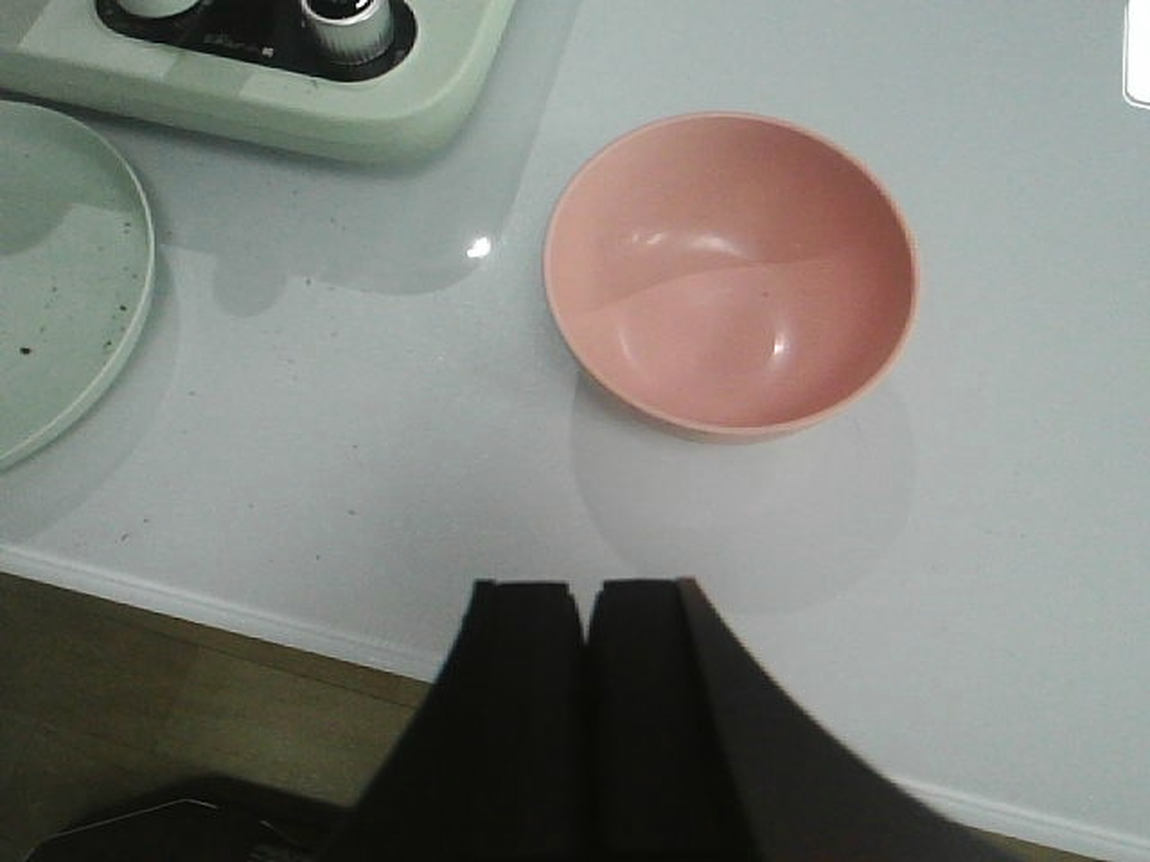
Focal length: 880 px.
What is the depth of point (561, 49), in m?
0.43
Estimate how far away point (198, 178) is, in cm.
40.2
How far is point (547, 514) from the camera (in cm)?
34.3
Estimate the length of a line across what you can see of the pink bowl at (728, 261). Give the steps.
Actual size ≈ 13.2 cm
Edge pixels: (545, 275), (915, 275)
Apparent size = 915 − 545 = 370 px
